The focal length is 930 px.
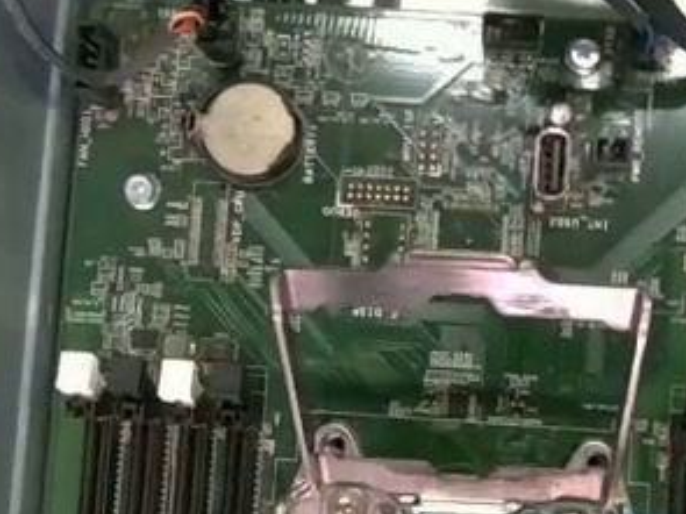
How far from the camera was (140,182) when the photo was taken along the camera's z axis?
21.2 cm

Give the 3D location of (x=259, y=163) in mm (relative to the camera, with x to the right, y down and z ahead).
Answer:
(-17, -20, 202)

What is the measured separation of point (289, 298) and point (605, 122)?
7.8 centimetres

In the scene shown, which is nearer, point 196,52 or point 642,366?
point 642,366

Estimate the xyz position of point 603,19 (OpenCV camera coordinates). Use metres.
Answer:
(0.057, -0.052, 0.200)

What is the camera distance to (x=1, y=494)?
198 millimetres

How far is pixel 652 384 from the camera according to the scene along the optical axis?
7.44 inches

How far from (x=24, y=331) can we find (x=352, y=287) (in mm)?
69

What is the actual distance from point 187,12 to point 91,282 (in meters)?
0.06

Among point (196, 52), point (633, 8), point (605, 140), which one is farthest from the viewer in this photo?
point (196, 52)

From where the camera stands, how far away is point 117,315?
0.691 ft

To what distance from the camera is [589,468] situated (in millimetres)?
188

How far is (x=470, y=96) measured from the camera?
20.3cm

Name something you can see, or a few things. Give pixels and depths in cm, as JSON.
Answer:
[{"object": "cpu cover", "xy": [445, 289], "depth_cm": 19.8}]

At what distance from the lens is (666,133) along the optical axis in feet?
0.64

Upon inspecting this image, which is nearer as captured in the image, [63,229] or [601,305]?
[601,305]

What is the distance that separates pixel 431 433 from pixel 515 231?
0.155ft

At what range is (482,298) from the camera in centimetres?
19.7
